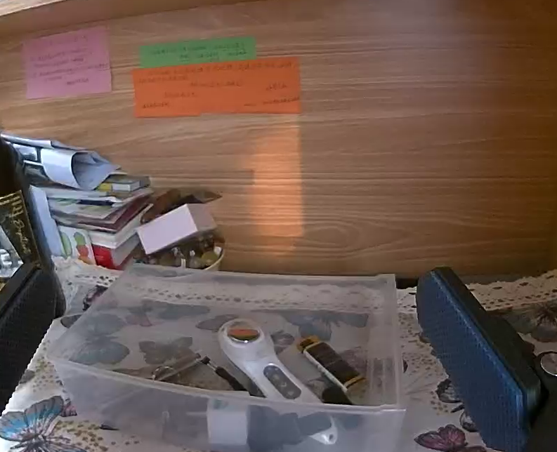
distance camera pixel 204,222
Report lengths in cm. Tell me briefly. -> The camera is separated from pixel 204,222 by 50.0 cm.
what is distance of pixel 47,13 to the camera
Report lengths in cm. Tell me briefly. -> The depth of pixel 47,13 is 30.8 cm.
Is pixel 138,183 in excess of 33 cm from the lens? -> Yes.
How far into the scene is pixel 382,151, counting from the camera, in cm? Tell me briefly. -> In camera coordinates, pixel 382,151 has a depth of 47.0 cm.
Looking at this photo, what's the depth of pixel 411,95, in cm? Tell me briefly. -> The distance from the camera to pixel 411,95 is 43.9 cm.
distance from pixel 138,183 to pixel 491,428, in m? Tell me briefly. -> Pixel 138,183 and pixel 491,428 are 0.499 m apart.
